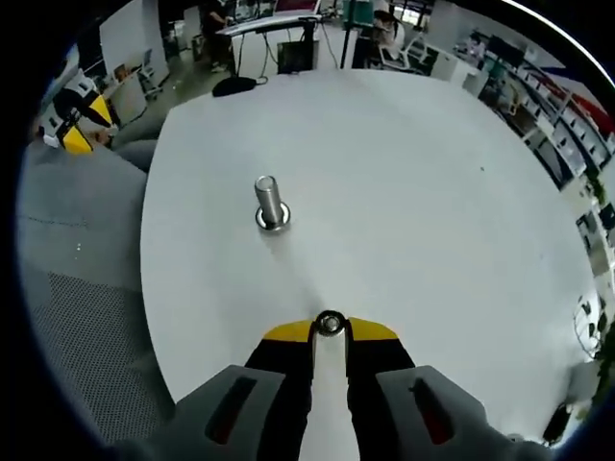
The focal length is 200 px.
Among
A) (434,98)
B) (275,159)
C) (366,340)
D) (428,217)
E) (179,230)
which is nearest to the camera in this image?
(366,340)

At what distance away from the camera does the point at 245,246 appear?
0.666ft

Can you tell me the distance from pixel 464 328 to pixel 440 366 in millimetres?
53

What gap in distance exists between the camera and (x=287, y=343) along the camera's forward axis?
7.7 centimetres

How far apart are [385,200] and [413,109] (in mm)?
315

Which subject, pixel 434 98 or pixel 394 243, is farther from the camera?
pixel 434 98

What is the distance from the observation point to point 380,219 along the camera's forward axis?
0.753ft

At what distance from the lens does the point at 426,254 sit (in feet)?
0.699

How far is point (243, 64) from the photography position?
1.309 metres

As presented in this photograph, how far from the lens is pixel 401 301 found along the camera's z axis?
18.7 cm

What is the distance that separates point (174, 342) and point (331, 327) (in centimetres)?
17.2

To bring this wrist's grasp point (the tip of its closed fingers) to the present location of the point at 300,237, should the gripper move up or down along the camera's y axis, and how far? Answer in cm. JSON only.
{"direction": "up", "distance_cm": 4.7}

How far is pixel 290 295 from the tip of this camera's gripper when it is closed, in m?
0.070

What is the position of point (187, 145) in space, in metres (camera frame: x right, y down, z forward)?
(-0.239, -0.149, 0.278)

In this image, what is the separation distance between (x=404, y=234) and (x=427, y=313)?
0.307ft

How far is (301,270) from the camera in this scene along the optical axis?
0.643 ft

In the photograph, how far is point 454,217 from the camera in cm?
24.1

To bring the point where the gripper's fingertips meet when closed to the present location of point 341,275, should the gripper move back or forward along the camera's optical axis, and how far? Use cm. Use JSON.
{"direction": "forward", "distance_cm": 6.9}

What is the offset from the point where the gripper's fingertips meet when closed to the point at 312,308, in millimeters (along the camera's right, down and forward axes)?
(-21, 18, 52)

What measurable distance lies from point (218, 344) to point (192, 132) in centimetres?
36.4

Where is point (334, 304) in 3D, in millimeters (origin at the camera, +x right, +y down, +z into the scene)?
(11, 71, 182)

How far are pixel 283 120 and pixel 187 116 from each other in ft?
0.807

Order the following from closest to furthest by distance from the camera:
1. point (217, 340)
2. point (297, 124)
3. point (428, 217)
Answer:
point (217, 340) < point (428, 217) < point (297, 124)

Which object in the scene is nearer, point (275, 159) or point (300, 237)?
point (300, 237)

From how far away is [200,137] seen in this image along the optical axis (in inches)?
11.34

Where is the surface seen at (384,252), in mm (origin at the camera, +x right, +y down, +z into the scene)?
(66, 24, 211)

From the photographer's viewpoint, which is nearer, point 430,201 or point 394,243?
point 394,243
